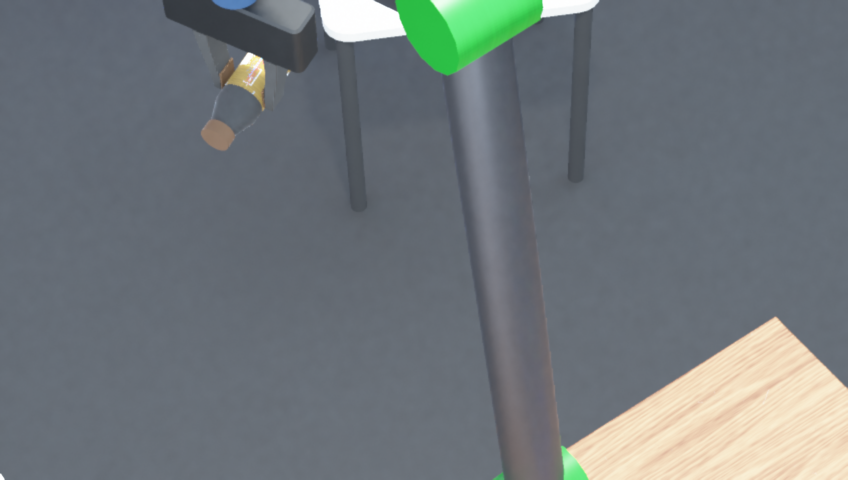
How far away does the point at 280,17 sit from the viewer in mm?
1831

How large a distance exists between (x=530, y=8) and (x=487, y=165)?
147 mm

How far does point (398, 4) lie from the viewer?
4.909 feet

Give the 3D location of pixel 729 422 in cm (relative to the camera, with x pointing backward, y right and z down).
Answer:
(-214.4, 32.2, 19.2)

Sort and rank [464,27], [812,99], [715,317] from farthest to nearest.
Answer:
[812,99] → [715,317] → [464,27]

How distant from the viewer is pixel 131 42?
12.324 ft

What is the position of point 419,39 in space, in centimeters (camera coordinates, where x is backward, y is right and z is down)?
(-149.9, -0.3, -14.8)

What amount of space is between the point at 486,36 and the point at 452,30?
0.03 meters

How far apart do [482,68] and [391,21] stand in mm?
1655

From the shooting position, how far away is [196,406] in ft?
10.74

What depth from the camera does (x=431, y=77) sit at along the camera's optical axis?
3.68 m

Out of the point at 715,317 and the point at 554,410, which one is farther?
the point at 715,317

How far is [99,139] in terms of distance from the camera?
3.62 meters

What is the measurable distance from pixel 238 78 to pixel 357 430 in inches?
53.47

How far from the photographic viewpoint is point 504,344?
1728 millimetres

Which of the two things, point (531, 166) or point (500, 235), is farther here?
point (531, 166)

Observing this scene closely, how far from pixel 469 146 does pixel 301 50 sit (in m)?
0.33

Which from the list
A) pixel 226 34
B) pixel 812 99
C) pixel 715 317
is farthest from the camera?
pixel 812 99

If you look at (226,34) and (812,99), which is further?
(812,99)

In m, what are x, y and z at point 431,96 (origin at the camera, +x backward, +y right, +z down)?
(-3.656, 0.013, -0.258)

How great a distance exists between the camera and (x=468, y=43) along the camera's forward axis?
1.46 meters

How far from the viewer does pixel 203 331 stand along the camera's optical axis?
3361 mm

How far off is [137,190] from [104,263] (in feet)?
0.53
